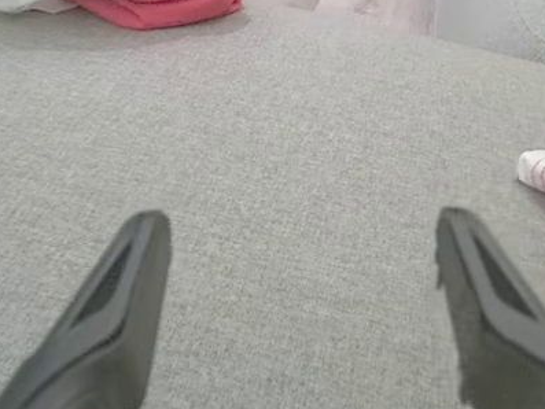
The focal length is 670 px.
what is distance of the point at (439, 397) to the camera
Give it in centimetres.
Close to 21.8 cm.
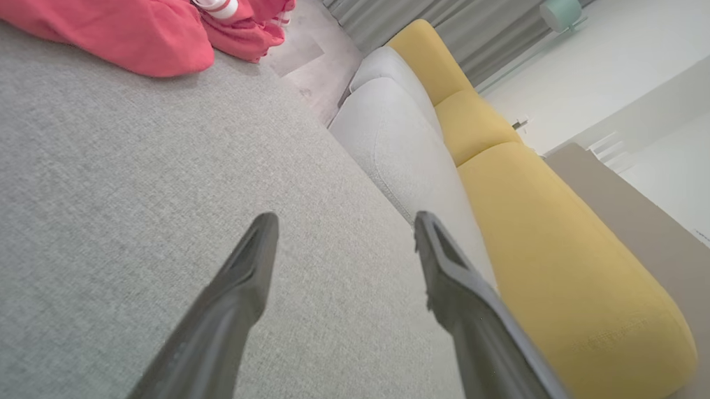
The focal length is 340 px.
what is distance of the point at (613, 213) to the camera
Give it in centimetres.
Close to 131.3 cm.
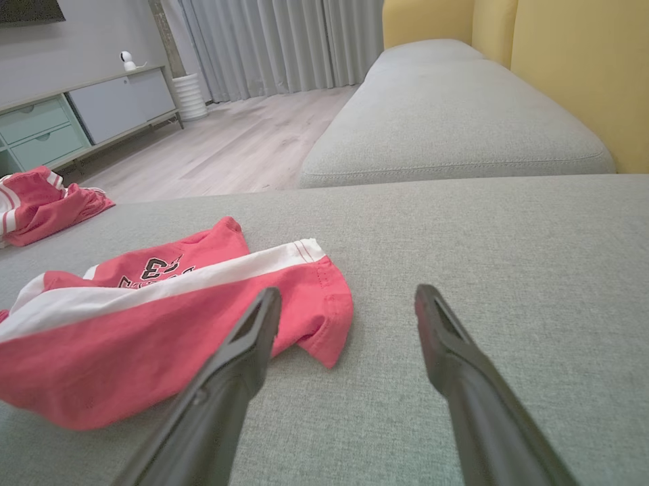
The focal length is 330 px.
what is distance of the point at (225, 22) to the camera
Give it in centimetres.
Close to 350.4 cm.
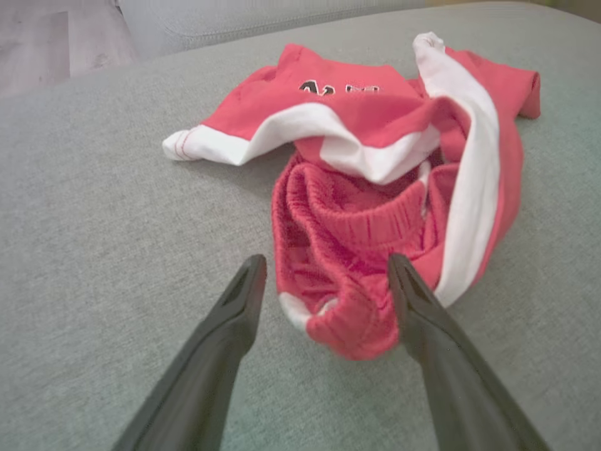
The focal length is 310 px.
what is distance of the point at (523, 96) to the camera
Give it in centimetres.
Close to 20.4 cm.
